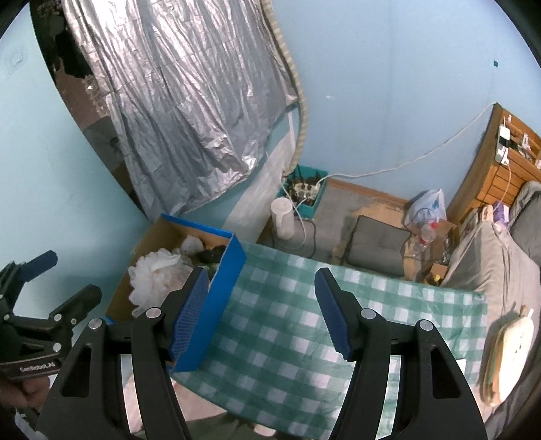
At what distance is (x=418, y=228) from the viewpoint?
105.7cm

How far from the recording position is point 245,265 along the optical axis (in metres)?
0.495

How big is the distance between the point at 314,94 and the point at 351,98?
21.0 cm

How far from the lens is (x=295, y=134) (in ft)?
4.289

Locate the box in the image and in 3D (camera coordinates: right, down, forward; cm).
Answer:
(216, 305), at (-10.8, 17.4, 39.3)

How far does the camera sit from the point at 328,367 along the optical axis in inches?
13.06

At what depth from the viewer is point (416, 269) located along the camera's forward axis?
3.424 ft

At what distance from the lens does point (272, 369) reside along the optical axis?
1.135 ft

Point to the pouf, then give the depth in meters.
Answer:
[154, 278], 0.386 meters

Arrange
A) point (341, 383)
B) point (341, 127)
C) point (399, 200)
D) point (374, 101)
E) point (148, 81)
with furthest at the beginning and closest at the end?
point (399, 200), point (341, 127), point (374, 101), point (148, 81), point (341, 383)

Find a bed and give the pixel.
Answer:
(494, 268)

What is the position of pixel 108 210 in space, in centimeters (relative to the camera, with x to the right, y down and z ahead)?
(-40.4, -2.3, 41.6)

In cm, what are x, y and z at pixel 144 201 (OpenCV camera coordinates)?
(-32.4, -4.8, 47.8)

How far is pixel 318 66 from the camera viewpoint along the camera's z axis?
0.862 meters

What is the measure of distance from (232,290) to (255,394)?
0.244 m

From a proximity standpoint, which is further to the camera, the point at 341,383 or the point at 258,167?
the point at 258,167

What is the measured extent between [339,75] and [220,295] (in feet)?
3.599

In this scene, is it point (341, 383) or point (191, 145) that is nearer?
point (341, 383)

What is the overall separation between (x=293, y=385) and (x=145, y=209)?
53.5 centimetres

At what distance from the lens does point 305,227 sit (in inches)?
53.30
